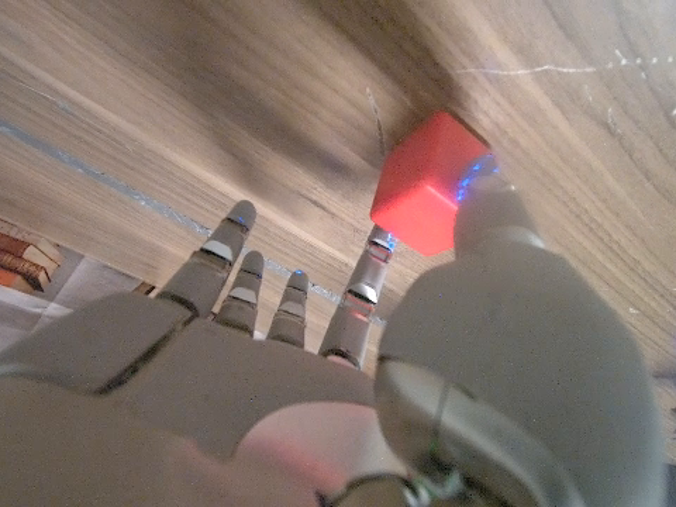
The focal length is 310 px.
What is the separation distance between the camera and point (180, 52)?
155 mm

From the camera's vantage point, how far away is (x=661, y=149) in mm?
142

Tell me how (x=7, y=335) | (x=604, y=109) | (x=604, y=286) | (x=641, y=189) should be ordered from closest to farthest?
1. (x=604, y=109)
2. (x=641, y=189)
3. (x=604, y=286)
4. (x=7, y=335)

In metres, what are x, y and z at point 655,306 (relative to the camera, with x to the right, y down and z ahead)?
(0.224, 0.035, 0.231)

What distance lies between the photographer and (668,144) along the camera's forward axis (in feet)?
0.460

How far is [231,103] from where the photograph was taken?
17.2 centimetres

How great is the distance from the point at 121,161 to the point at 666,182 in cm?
33.1

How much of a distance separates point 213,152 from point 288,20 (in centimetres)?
10.0

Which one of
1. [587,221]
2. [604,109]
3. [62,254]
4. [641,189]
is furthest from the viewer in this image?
[62,254]

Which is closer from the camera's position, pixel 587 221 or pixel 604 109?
pixel 604 109

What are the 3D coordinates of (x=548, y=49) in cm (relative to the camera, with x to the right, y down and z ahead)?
(7.8, -6.9, 12.2)

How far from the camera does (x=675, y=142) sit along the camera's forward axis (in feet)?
0.456

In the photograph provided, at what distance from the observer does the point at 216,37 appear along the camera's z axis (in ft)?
0.477

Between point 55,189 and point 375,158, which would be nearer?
point 375,158

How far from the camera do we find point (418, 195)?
128mm

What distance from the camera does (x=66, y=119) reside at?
0.698 feet

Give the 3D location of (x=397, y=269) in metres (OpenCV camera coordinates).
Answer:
(0.051, 0.013, 0.272)

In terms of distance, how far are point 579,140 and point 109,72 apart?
0.242 m

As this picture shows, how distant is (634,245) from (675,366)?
20.1 cm

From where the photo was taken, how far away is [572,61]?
0.123m

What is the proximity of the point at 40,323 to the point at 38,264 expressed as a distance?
7.7 centimetres

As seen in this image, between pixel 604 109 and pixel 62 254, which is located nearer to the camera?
pixel 604 109

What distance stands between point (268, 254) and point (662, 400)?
1.533ft
